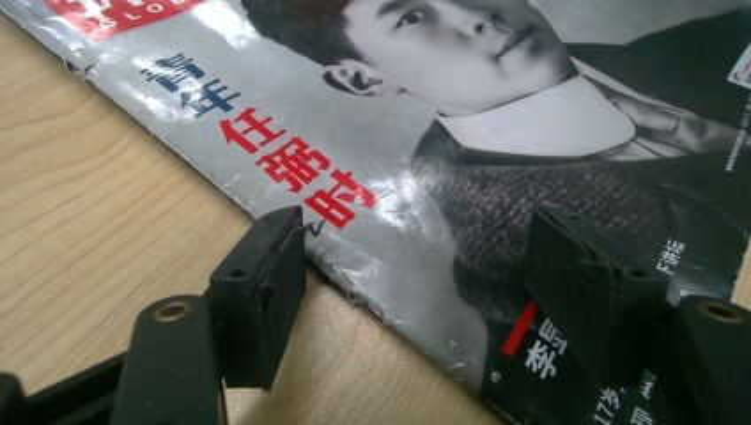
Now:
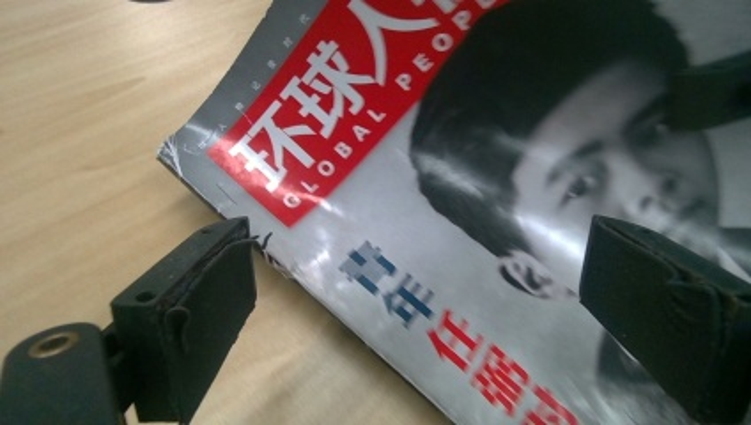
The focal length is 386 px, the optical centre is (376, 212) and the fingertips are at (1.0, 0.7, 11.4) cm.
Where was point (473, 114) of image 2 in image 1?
out of view
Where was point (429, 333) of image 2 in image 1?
[222, 123]
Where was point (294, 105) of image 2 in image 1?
out of view
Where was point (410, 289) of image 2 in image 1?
[213, 89]
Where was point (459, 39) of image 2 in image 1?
out of view
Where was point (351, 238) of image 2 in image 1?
[164, 51]
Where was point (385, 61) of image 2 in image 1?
out of view
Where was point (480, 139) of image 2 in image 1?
out of view
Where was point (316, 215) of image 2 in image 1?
[130, 34]
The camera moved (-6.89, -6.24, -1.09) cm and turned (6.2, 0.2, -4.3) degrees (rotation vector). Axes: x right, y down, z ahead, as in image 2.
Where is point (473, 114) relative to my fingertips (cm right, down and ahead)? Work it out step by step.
Match in image 1: out of view, so can't triangulate
Depth ≈ 17.8 cm
Right of the camera = (x − centre x) × depth ÷ focal length = (473 − 376) × 17.8 ÷ 386 = 4.5 cm
Down from the camera = (y − centre y) × depth ÷ focal length = (114 − 212) × 17.8 ÷ 386 = -4.5 cm
Offset = (right, down, depth) − fingertips = (4.5, -4.5, 17.8) − (1.0, 0.7, 11.4) = (3.5, -5.2, 6.4) cm
If I closed now, would that point be between the fingertips? no
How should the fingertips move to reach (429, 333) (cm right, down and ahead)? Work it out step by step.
Match in image 1: (222, 123)
Lens distortion: small
Without the rotation = (222, 123) rotated by (-6.2, -0.2, 4.3) degrees = (229, 155)
Disparity in x = 229 − 429 = -200 px
Pixels from centre = 229 − 376 = -147 px
Depth = (focal length × move right − pixels from centre × move ahead) ÷ disparity = (386 × (-6.89) − (-147) × (-1.09)) ÷ (-200) = (-2659.54 − 160.23) ÷ (-200) = -2819.77 ÷ (-200) = 14.1 cm
Right of the camera = (x − centre x) × depth ÷ focal length = (429 − 376) × 14.1 ÷ 386 = 1.9 cm
Down from the camera = (y − centre y) × depth ÷ focal length = (333 − 212) × 14.1 ÷ 386 = 4.4 cm
Offset = (right, down, depth) − fingertips = (1.9, 4.4, 14.1) − (1.0, 0.7, 11.4) = (0.9, 3.7, 2.7) cm
If I closed now, would that point be between the fingertips? no
